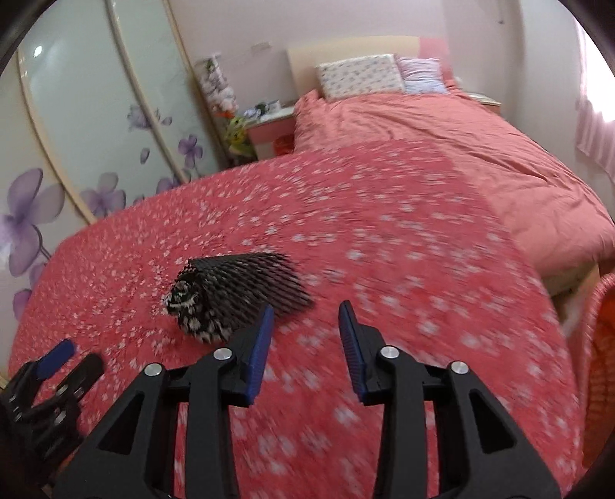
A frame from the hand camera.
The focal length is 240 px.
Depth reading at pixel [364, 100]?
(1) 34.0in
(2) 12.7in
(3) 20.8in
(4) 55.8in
4
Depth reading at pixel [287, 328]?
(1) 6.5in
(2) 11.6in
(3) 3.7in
1
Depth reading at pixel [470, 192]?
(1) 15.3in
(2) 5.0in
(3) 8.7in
3
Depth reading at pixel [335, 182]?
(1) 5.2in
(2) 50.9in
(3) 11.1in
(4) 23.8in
3
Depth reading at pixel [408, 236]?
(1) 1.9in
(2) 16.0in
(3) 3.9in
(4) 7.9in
4
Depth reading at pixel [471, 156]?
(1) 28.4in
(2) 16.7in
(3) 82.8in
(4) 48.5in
1
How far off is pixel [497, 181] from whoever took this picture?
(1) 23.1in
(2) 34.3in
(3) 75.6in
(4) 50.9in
1
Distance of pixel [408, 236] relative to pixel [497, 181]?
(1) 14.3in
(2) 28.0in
2
